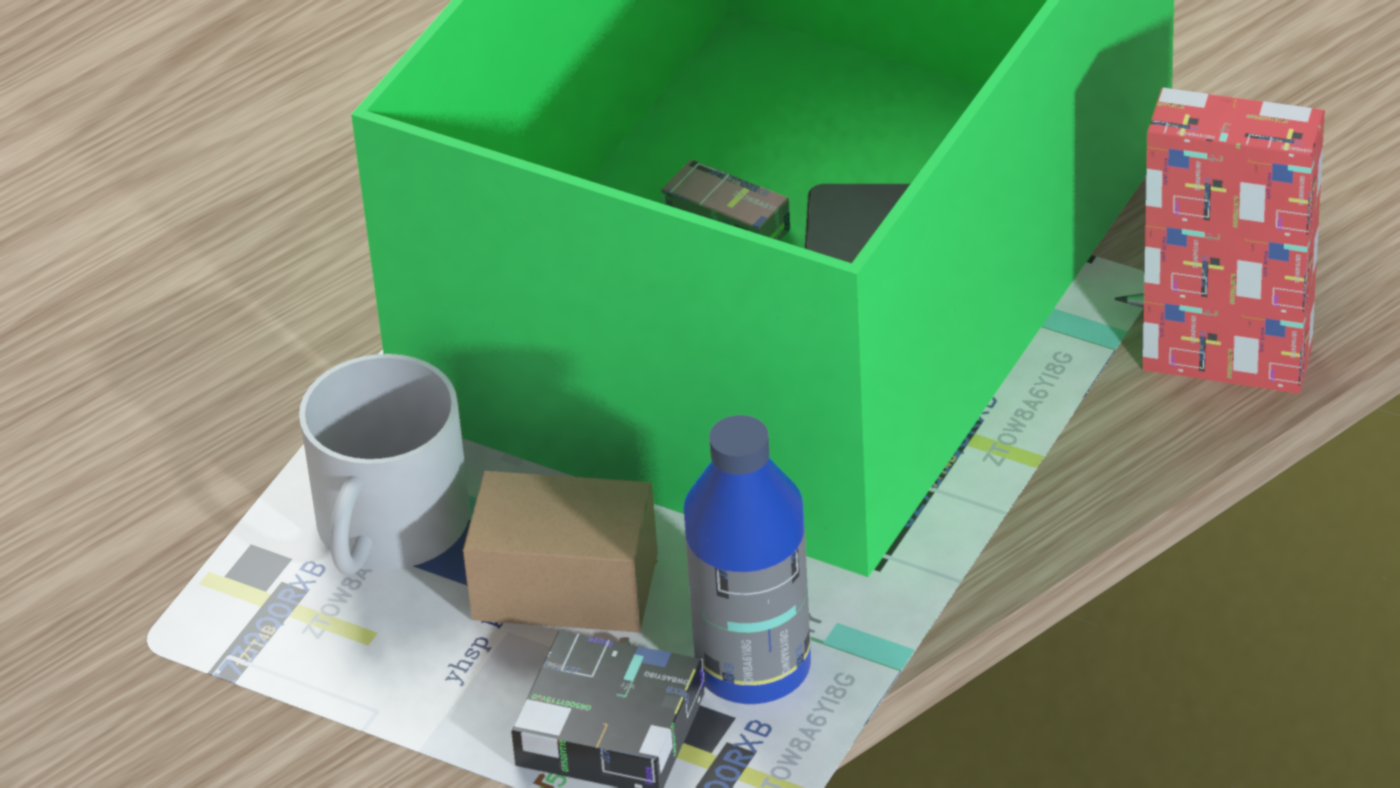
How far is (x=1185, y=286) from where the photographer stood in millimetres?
2535

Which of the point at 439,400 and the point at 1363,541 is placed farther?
the point at 1363,541

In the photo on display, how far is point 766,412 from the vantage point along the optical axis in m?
2.434

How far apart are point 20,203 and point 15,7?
0.189 meters

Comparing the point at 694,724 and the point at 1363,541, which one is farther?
the point at 1363,541

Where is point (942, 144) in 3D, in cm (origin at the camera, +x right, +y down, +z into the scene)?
(12.6, -13.0, 239.9)

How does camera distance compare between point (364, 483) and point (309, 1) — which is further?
point (309, 1)

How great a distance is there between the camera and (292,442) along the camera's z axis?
2581 mm

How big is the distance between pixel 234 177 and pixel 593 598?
0.445 metres

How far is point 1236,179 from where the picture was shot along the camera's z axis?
8.112 ft

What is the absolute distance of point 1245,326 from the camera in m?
2.543

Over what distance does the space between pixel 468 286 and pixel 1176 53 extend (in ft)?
1.747

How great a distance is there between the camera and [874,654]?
8.004 feet

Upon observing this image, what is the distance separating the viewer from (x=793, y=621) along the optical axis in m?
2.390

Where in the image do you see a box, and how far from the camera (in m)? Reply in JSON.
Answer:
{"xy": [561, 551], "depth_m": 2.429}

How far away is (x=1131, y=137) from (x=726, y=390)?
0.356 m

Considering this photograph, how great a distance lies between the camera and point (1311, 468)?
12.131ft

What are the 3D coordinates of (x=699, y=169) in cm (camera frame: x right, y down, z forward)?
(0.0, -13.1, 268.8)
